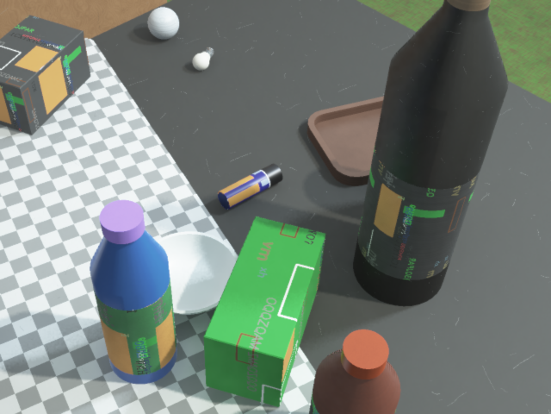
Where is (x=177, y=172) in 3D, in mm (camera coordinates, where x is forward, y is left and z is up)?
(802, 105, 37)

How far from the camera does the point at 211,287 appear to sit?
694mm

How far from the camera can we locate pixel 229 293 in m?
0.602

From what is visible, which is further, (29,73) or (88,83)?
(88,83)

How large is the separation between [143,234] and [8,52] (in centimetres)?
40.2

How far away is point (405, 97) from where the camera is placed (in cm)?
54.0

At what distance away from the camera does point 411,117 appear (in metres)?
0.545

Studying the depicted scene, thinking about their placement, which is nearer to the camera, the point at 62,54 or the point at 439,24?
the point at 439,24

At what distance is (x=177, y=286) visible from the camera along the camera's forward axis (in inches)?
27.29

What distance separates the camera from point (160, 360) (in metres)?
0.613

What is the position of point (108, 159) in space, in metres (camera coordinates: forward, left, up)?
(0.811, 0.181, 0.052)

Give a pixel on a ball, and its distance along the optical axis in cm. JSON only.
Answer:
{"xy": [163, 23], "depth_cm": 94.3}

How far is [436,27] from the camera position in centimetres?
52.0

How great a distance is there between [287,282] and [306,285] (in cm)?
1.6

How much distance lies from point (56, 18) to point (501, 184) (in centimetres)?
80.9

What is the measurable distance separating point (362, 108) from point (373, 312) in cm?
28.4

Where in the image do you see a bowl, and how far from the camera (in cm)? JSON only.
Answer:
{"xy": [197, 270], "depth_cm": 70.7}

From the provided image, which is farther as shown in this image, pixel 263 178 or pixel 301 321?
pixel 263 178

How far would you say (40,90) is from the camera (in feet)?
2.688
